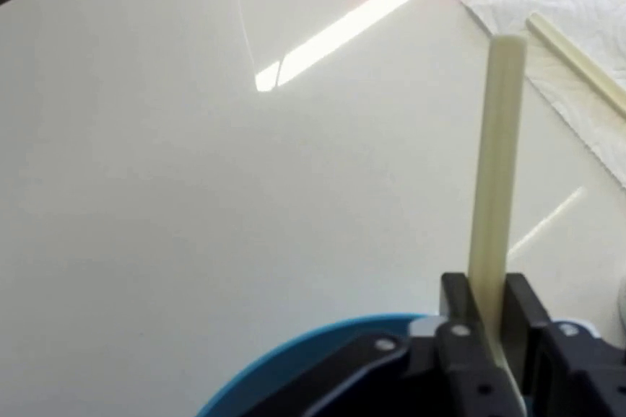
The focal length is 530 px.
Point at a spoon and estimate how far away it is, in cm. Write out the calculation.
Pixel: (496, 159)
Edge pixels: (474, 197), (512, 200)
Apparent span = √((512 − 474)² + (200 − 197)²) = 38 px
Actual span ≈ 1.1 cm
Distance = focal length × actual span / apparent span = 530 × 1.1 / 38 = 15.3 cm
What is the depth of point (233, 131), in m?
0.275
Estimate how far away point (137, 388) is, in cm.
23.7
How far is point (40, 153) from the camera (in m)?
0.262
